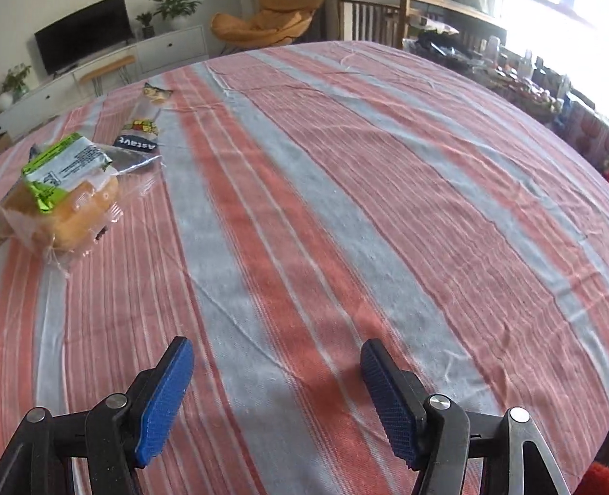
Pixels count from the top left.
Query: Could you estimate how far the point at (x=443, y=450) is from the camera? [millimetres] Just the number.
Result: 53
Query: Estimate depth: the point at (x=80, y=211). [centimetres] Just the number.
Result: 14.3
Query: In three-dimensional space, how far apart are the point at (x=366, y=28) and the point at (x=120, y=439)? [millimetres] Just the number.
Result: 2395
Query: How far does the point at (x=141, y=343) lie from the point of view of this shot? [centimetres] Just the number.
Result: 12.4
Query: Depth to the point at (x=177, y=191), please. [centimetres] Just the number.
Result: 20.0
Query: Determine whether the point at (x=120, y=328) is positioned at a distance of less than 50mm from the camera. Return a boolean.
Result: false
